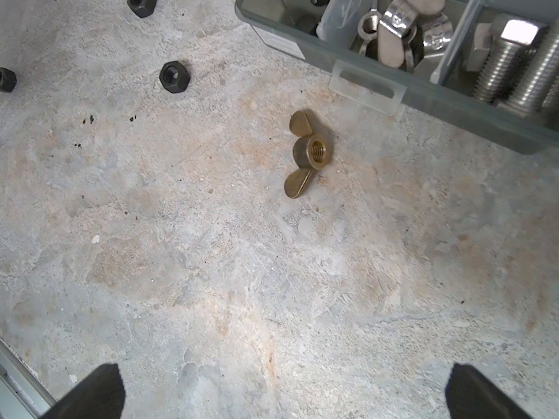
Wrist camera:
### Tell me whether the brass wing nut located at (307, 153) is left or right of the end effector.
Looks like right.

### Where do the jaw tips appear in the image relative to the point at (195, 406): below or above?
In the image, the jaw tips are above the point at (195, 406).

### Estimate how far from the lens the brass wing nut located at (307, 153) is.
Depth: 8.6 inches.

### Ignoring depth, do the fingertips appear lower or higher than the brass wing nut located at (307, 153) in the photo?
The fingertips are lower in the photo.

